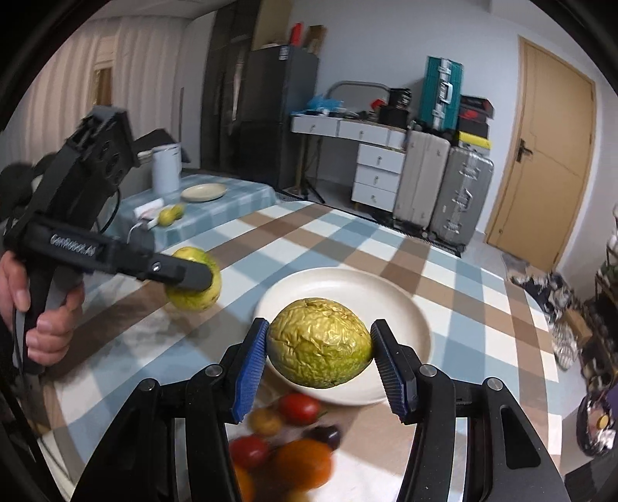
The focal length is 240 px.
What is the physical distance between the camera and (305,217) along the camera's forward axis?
0.528 m

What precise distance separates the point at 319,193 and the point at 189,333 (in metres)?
2.088

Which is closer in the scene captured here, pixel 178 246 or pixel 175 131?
pixel 178 246

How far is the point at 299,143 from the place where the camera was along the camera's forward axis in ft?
6.673

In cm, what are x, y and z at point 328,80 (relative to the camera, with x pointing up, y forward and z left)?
(184.6, 180.1, -8.1)

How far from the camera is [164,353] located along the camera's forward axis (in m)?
0.198

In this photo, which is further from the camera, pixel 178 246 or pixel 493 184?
pixel 493 184

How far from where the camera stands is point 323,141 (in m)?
2.114

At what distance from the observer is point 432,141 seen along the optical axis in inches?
52.45

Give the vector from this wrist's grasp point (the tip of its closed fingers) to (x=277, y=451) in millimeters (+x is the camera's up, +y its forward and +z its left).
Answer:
(-96, 1, 32)

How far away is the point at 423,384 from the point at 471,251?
1987 millimetres

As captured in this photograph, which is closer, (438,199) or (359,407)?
(359,407)

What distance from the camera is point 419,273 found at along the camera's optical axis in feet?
1.272

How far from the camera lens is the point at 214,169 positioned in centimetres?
246.2

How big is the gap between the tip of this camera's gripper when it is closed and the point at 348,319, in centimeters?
3.3

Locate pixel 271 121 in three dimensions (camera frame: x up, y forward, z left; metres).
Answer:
(1.285, 1.781, 0.427)

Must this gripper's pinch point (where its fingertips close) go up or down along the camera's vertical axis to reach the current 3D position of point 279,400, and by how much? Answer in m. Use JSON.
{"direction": "down", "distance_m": 0.073}

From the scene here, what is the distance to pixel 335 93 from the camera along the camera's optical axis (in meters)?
1.827

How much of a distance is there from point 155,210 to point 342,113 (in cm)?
169.2

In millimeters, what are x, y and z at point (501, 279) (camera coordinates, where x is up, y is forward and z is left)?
(-28, 413, -404)

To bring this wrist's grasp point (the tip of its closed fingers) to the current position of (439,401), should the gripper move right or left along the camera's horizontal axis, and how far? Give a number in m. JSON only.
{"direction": "right", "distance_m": 0.034}

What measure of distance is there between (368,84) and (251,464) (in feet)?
7.849

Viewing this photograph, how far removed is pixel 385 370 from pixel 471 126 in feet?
6.252

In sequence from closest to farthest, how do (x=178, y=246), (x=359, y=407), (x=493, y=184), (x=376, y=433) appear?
(x=376, y=433), (x=359, y=407), (x=178, y=246), (x=493, y=184)

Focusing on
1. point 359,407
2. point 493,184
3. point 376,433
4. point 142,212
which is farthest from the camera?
point 493,184

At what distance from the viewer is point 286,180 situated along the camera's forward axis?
83.16 inches

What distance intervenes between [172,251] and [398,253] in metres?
0.415
